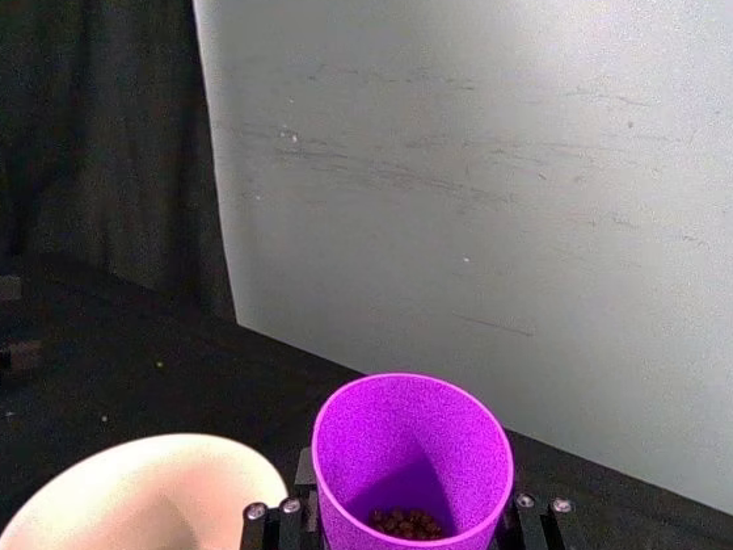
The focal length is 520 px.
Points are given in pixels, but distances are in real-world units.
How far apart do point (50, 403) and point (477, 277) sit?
0.547 metres

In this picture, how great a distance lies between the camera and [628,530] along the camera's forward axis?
35.5 cm

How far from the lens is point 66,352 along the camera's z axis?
538 millimetres

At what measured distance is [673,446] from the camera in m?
0.679

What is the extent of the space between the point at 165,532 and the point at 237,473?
6.0 centimetres

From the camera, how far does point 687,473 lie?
681mm

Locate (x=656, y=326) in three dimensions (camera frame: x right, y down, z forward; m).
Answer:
(0.364, 0.064, 0.645)

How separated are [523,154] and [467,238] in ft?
0.465

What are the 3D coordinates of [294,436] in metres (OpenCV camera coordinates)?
(-0.061, 0.136, 0.433)

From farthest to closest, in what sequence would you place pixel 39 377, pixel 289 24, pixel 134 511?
pixel 289 24 > pixel 39 377 > pixel 134 511

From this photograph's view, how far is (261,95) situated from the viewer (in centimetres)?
87.4

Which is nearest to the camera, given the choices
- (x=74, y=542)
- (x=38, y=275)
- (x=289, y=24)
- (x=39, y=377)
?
(x=74, y=542)

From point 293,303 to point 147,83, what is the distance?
44.8cm

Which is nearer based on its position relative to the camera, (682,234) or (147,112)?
(682,234)

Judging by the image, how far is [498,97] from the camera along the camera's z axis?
0.668 m

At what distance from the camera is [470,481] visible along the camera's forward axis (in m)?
0.155

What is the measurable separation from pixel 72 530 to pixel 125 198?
716 millimetres

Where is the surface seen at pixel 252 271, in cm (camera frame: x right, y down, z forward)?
(-22.2, -0.8, 100.7)

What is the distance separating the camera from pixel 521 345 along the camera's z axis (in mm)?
752

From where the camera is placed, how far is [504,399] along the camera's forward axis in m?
0.795

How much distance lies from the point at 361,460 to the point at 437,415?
0.093ft

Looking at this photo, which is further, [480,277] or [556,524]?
[480,277]

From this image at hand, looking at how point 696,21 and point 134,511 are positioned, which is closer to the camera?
point 134,511
